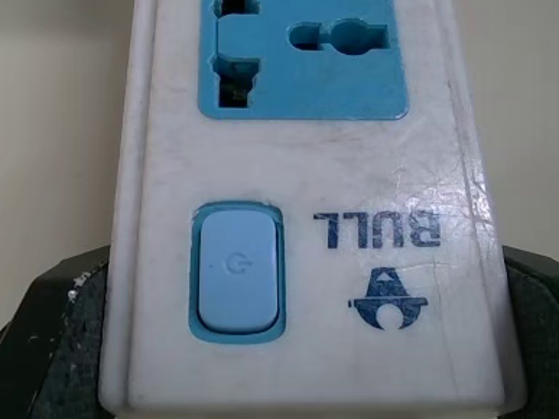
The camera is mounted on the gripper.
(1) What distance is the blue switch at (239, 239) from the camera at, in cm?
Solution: 8 centimetres.
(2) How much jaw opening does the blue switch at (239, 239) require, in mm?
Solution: Something like 11 millimetres.
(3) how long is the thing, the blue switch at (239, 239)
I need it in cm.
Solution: I'd put the blue switch at (239, 239) at 2 centimetres.
